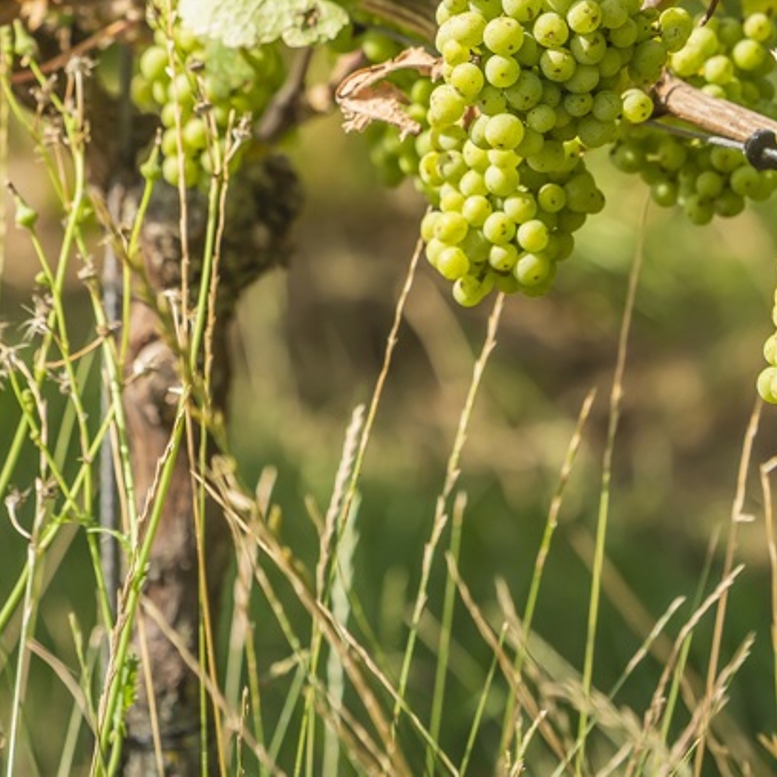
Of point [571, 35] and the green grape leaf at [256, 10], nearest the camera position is point [571, 35].
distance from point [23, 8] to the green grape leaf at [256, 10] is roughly 17.0 cm
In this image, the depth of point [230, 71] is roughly 101.2 cm.
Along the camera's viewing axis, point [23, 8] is 110.7 cm out.
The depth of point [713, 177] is 96.9 cm.
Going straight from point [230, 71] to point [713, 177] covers 20.4 cm.
